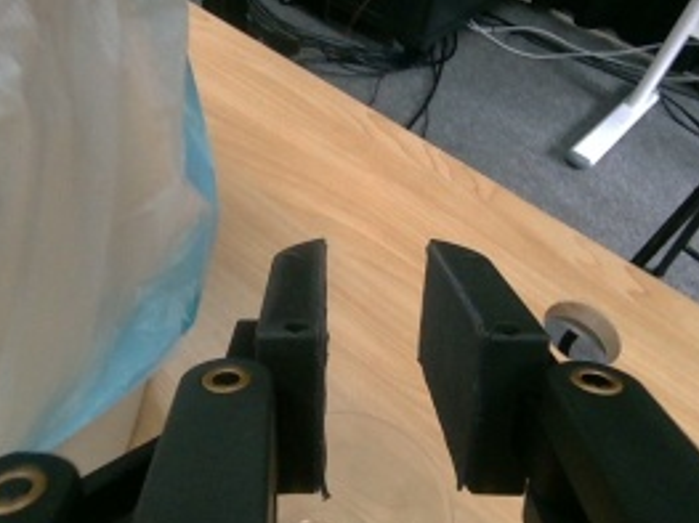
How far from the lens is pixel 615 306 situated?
0.398m

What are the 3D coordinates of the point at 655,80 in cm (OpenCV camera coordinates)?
(83.5, -49.5, 162.5)

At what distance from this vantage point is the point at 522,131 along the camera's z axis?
1.585 m

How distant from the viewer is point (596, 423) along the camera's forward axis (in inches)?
2.49

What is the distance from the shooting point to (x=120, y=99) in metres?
0.143

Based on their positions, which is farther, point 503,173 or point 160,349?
point 503,173

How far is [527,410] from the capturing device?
0.078 metres

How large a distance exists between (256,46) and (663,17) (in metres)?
1.749

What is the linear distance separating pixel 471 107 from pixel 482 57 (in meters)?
0.285

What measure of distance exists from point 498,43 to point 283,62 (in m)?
1.533

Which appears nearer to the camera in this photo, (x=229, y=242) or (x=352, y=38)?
(x=229, y=242)

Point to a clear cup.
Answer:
(368, 505)

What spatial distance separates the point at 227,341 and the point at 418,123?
1297 millimetres

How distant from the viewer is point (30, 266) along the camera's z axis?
123 mm

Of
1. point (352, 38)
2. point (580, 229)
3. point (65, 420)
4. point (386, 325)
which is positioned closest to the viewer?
point (65, 420)

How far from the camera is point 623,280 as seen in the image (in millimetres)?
416

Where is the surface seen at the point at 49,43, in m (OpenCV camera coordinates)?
(-0.058, -0.042, 0.107)

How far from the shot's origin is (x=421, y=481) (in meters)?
0.297
